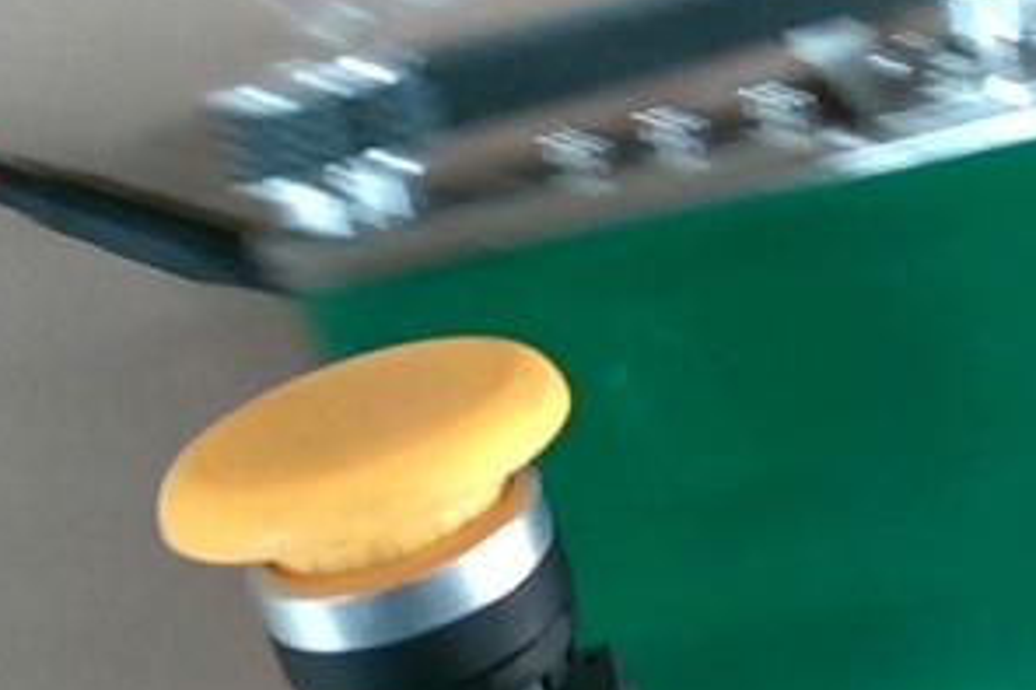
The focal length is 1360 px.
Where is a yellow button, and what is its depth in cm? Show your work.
Location: (365, 460)
Edges: (169, 540), (565, 382)
Size in pixels = √((565 − 169)² + (540 − 382)²) = 426 px
Real size ≈ 3.9 cm
Distance = focal length × real size ÷ size in pixels = 1360 × 3.9 ÷ 426 = 12.5 cm
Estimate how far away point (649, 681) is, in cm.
21.4
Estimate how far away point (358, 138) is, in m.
0.186
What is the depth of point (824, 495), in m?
0.201
